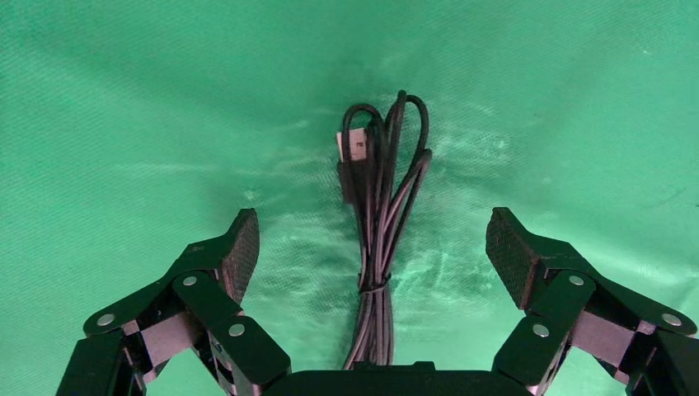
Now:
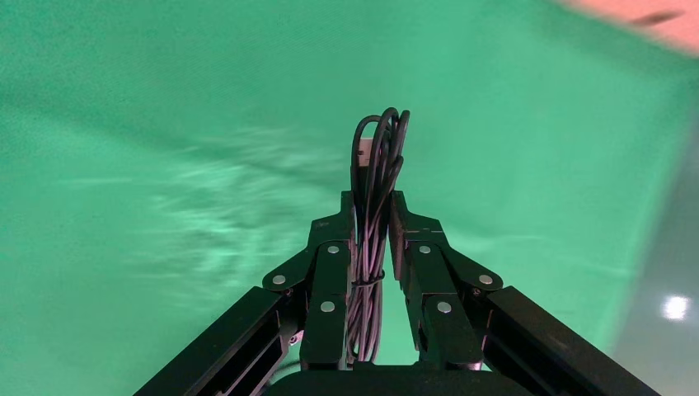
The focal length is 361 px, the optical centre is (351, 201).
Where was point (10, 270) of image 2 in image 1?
[52, 283]
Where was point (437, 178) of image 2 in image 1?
[649, 177]
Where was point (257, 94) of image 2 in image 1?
[403, 34]
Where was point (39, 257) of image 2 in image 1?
[88, 269]
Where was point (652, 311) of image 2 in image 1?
out of view
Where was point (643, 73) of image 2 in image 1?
out of view
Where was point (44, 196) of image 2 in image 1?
[90, 186]
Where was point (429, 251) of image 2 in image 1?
on the gripper
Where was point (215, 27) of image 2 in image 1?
out of view
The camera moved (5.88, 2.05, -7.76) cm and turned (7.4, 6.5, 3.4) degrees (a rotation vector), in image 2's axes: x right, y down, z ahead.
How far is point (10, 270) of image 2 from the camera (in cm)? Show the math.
Same point in image 1: (52, 283)
Lens distortion: small
Corrected for the turn = (52, 283) rotated by (-7.4, -6.5, -3.4) degrees = (-33, 369)
Disparity in y = 369 - 270 = 99 px
Pixels from centre = 369 - 201 = 168 px
Depth = (focal length · move down - pixels from centre · move ahead) / disparity = (361 · 2.05 - 168 · (-7.76)) / 99 = (740.05 - (-1303.68)) / 99 = 2043.73 / 99 = 20.6 cm
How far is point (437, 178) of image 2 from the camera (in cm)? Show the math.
Same point in image 1: (649, 177)
Lens distortion: small
Corrected for the turn = (649, 177) rotated by (-7.4, -6.5, -3.4) degrees = (585, 209)
Disparity in x = 585 - 437 = 148 px
Pixels from centre = 585 - 351 = 234 px
Depth = (focal length · move right - pixels from centre · move ahead) / disparity = (361 · 5.88 - 234 · (-7.76)) / 148 = (2122.68 - (-1815.84)) / 148 = 3938.52 / 148 = 26.6 cm
